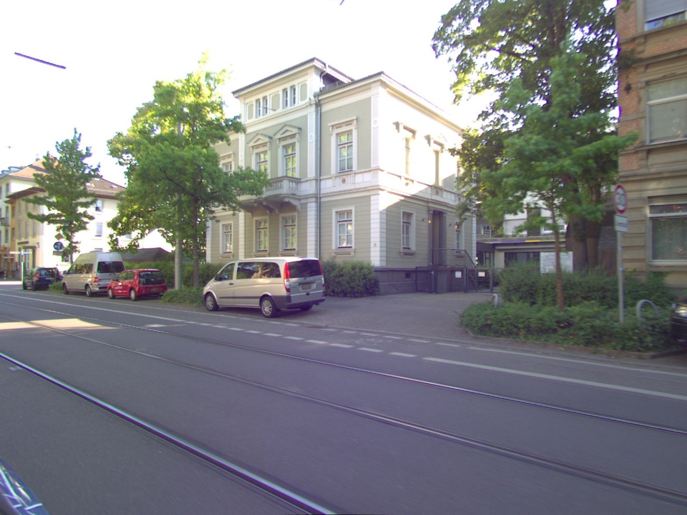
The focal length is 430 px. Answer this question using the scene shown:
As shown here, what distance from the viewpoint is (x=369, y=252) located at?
64.5 ft

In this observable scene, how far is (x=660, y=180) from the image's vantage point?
509 inches

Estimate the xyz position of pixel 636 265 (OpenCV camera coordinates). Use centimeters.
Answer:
(896, 24, 1320)

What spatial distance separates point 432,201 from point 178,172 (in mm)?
12883

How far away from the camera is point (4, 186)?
59.2 m

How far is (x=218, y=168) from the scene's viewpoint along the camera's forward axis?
61.2ft

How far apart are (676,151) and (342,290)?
12212mm

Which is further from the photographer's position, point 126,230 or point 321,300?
point 126,230

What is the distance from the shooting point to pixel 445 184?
24.6 meters

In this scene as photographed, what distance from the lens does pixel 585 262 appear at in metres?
15.8

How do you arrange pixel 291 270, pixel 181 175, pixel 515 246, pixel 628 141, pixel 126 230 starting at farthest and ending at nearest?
pixel 515 246 → pixel 126 230 → pixel 181 175 → pixel 291 270 → pixel 628 141

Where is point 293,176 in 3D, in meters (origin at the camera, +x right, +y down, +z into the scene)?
(-2.67, -4.25, 22.99)

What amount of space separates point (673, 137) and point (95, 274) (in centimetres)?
2554

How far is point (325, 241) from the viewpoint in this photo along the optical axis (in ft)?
70.2

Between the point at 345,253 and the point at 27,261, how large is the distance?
47.6 meters

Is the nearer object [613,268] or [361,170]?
[613,268]

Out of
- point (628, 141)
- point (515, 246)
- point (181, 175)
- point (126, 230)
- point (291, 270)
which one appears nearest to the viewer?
point (628, 141)

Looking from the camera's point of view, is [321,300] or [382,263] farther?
[382,263]

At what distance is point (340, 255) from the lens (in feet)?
67.9

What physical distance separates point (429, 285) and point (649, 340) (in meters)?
14.8

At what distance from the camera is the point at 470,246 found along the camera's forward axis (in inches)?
1073

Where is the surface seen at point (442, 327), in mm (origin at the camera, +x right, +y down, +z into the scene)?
(2550, 1770, 11132)

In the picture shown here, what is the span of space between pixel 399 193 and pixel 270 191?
671 centimetres
